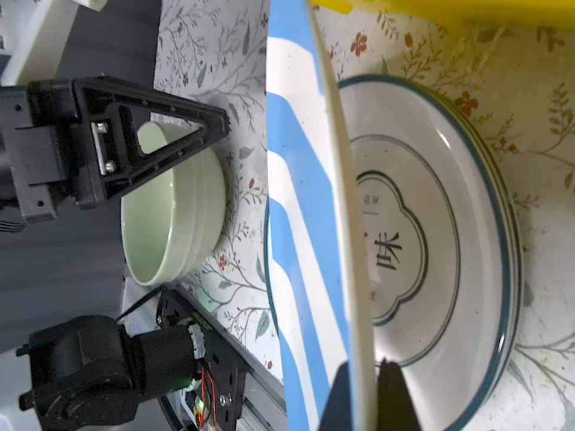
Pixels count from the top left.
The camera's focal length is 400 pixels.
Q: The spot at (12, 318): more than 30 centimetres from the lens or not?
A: yes
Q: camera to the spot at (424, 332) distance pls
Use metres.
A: 0.221
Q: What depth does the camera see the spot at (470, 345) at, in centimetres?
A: 18.9
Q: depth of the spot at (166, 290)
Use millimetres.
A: 587
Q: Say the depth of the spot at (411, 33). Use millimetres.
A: 242
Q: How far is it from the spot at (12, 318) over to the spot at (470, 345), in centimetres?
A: 70.4
